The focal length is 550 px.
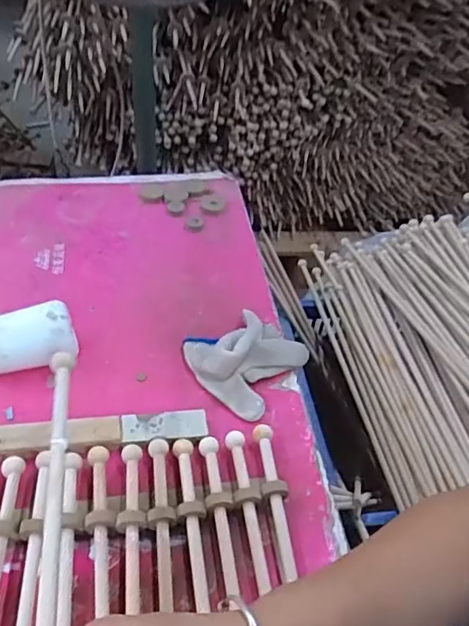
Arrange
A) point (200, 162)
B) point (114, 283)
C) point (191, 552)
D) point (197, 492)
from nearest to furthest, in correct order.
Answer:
point (191, 552), point (197, 492), point (114, 283), point (200, 162)

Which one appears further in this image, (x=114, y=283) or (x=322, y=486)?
(x=114, y=283)

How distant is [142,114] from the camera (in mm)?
1385

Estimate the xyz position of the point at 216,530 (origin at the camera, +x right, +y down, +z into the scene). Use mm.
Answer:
(-16, 186, 452)

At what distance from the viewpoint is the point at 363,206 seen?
1.630 m

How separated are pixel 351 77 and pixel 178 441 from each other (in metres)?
1.202

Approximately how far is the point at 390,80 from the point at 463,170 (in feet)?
1.215

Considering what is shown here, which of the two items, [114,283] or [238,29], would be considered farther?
[238,29]

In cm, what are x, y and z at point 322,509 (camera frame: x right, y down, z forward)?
(8.0, 17.8, 47.7)

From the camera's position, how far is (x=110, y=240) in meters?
0.734

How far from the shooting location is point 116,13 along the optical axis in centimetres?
123.6

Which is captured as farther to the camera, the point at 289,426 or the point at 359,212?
the point at 359,212

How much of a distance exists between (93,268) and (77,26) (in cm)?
86.8

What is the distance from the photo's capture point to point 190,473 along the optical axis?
19.32 inches

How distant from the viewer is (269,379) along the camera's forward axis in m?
0.578

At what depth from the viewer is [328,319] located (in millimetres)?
1044

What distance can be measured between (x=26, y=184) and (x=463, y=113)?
1.242m

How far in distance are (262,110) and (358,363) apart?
784 mm

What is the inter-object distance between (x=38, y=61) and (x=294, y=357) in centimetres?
106.5

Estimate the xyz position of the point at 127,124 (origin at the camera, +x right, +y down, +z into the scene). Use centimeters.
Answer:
(-26.9, -46.9, 144.0)

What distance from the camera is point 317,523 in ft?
1.533

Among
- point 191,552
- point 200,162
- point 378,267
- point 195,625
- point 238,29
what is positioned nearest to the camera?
point 195,625

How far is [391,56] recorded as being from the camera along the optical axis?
1.392 m
